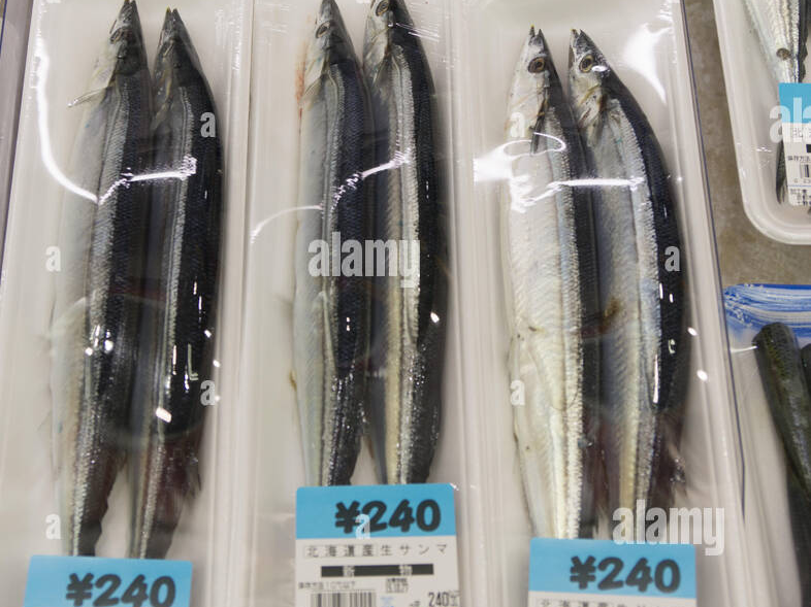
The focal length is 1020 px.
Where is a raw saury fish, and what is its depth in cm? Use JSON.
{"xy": [98, 284], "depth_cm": 41.4}
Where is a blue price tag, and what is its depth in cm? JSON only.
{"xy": [108, 586], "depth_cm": 36.6}
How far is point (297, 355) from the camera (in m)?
0.416
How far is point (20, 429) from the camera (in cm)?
41.0
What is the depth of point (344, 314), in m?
0.406
